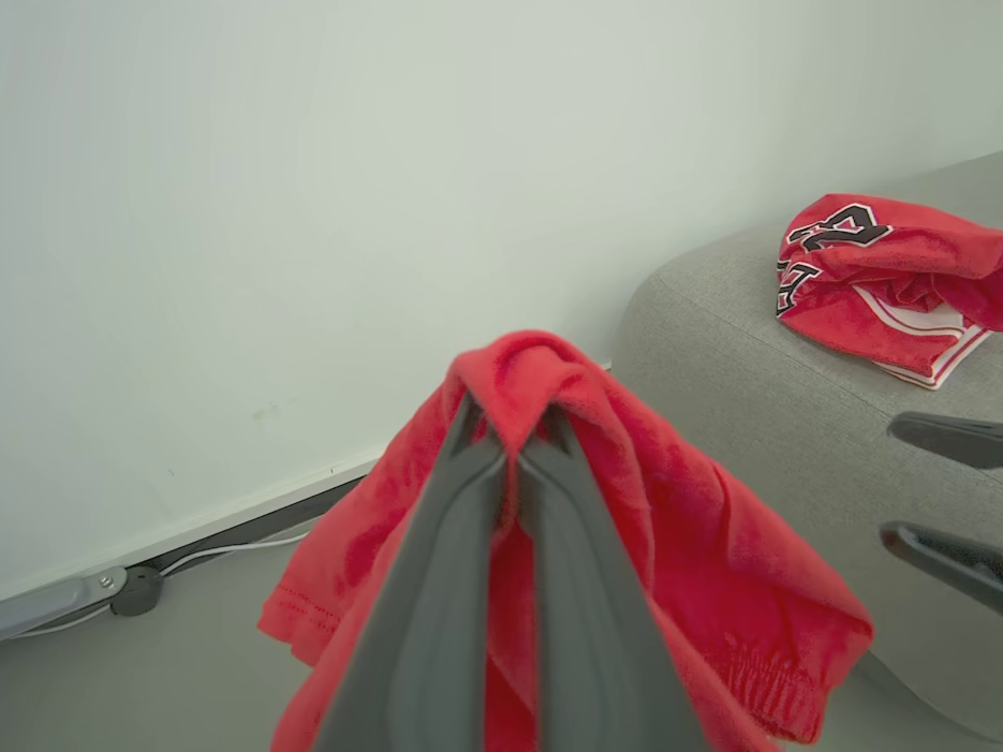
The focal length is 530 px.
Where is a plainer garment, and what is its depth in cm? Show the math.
Location: (903, 281)
Edge pixels: (893, 375), (939, 210)
Span in the image = √((939 − 893)² + (375 − 210)²) = 171 px
Physical span ≈ 13.9 cm
Distance = focal length × physical span / span in the image = 530 × 13.9 / 171 = 43.1 cm
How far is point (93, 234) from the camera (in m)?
0.429
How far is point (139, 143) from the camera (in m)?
0.413
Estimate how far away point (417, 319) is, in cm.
63.0
